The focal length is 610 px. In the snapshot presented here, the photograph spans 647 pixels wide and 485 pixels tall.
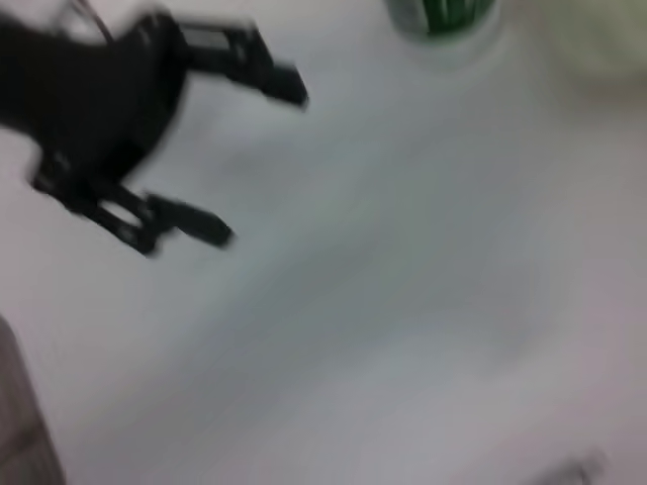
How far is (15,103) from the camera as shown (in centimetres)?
23.0

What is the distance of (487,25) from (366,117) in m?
0.08

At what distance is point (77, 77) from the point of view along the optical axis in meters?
0.23

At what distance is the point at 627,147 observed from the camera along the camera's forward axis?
30.5 cm

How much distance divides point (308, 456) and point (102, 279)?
167 millimetres

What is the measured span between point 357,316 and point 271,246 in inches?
2.61

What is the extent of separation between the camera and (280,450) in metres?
0.31

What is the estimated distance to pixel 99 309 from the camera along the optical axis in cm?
36.7

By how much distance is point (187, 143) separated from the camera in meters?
0.39

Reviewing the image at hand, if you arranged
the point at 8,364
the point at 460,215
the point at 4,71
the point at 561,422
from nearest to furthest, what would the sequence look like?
the point at 4,71 → the point at 561,422 → the point at 460,215 → the point at 8,364

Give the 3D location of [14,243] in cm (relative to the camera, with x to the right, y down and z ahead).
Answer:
(-20.6, -0.1, 40.3)

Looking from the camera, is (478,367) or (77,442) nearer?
(478,367)

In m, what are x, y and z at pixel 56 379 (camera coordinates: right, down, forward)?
(-0.160, 0.079, 0.361)

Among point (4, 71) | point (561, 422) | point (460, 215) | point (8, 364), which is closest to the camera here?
point (4, 71)

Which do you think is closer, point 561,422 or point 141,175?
point 561,422

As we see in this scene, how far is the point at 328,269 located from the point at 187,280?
0.09 m

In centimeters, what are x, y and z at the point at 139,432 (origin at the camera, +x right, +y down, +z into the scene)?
(-10.4, 10.3, 33.6)

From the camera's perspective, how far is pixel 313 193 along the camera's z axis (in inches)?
13.73

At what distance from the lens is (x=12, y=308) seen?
1.268 ft

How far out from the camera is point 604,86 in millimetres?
318

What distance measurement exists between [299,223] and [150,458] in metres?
0.15

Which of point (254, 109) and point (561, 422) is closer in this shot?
point (561, 422)

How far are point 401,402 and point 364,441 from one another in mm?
26
